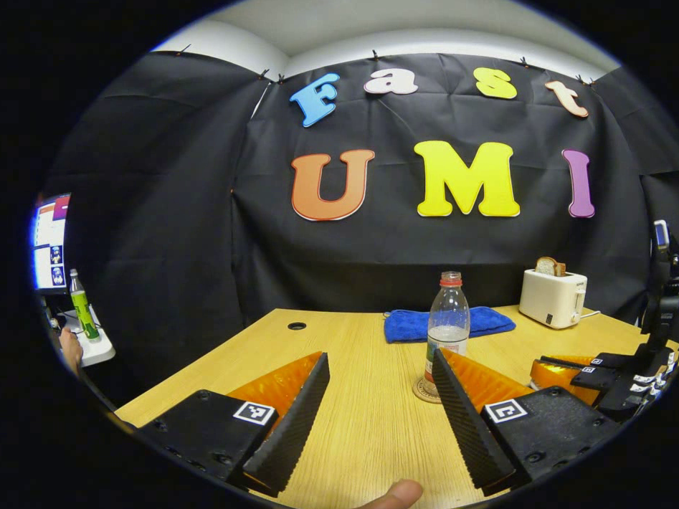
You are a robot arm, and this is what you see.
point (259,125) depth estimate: 785 mm.
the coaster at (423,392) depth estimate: 267 mm.
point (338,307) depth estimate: 724 mm.
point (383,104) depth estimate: 661 mm.
